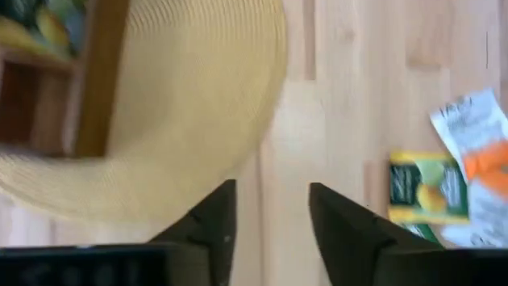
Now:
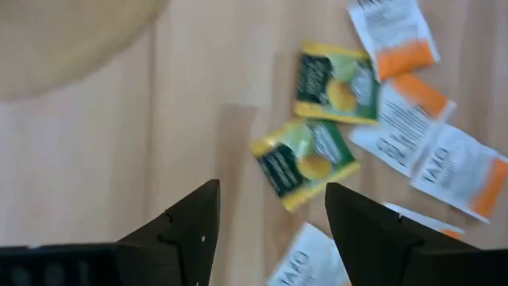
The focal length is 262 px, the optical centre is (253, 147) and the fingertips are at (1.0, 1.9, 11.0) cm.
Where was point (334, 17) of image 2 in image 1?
[416, 125]
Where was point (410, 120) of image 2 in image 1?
[502, 214]
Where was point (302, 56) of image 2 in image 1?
[391, 163]
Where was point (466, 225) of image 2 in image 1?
out of view
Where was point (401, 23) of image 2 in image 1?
[483, 125]
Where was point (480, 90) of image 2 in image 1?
out of view
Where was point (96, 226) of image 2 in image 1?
out of view
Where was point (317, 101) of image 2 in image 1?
[408, 204]
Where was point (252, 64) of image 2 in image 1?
[345, 175]
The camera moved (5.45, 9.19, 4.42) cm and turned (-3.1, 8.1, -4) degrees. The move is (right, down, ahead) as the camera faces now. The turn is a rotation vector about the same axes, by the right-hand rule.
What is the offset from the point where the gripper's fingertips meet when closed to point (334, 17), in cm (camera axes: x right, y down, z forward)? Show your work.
In image 1: (416, 125)
Lens distortion: small
Corrected for the turn = (416, 125) rotated by (3.1, -8.1, 4) degrees = (371, 122)
Parallax in y = 122 - 17 = 105 px
Pixels from centre = 122 - 147 = -25 px
Depth = (focal length × move down - pixels from centre × move ahead) / parallax = (262 × 9.19 - (-25) × 4.42) / 105 = (2407.78 - (-110.5)) / 105 = 2518.28 / 105 = 24.0 cm
Right of the camera = (x - centre x) × depth / focal length = (334 - 253) × 24.0 / 262 = 7.4 cm
Down from the camera = (y - centre y) × depth / focal length = (17 - 147) × 24.0 / 262 = -11.9 cm
Offset = (right, down, depth) - fingertips = (7.4, -11.9, 24.0) - (1.0, 1.9, 11.0) = (6.4, -13.8, 13.0) cm
Between the fingers? no
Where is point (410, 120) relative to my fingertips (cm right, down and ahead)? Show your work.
In image 1: (502, 214)
Lens distortion: small
Corrected for the turn = (502, 214) rotated by (3.1, -8.1, 4) degrees = (433, 207)
Parallax in y = 207 - 120 = 87 px
Pixels from centre = 207 - 147 = 60 px
Depth = (focal length × move down - pixels from centre × move ahead) / parallax = (262 × 9.19 - 60 × 4.42) / 87 = (2407.78 - 265.2) / 87 = 2142.58 / 87 = 24.6 cm
Right of the camera ≈ 14.9 cm
Down from the camera ≈ -2.5 cm
Offset = (right, down, depth) - fingertips = (14.9, -2.5, 24.6) - (1.0, 1.9, 11.0) = (13.9, -4.4, 13.6) cm
Between the fingers? no
